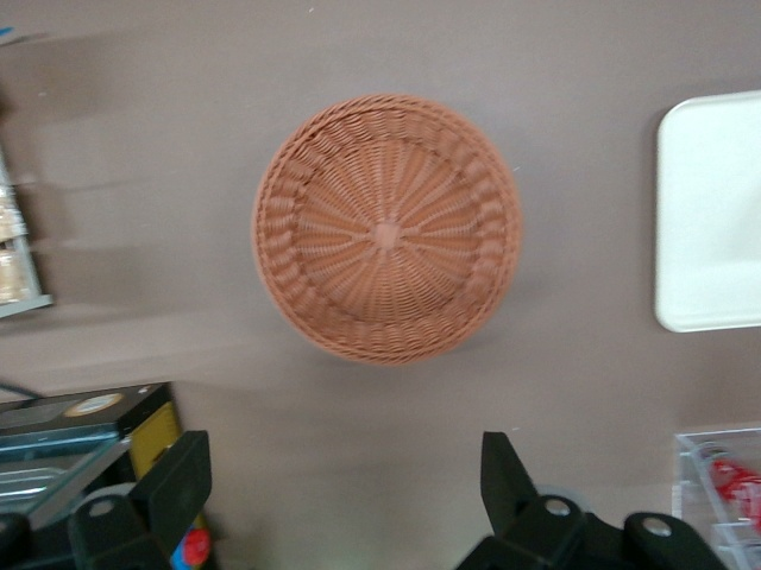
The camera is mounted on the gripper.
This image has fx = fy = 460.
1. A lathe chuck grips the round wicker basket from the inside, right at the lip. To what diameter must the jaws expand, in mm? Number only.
274
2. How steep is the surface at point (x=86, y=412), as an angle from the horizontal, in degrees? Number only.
90
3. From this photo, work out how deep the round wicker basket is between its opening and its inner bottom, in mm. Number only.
47
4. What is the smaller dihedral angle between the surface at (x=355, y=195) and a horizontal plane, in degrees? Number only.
0
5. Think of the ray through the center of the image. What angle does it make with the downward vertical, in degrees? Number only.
11
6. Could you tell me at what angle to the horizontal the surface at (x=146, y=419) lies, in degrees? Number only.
88
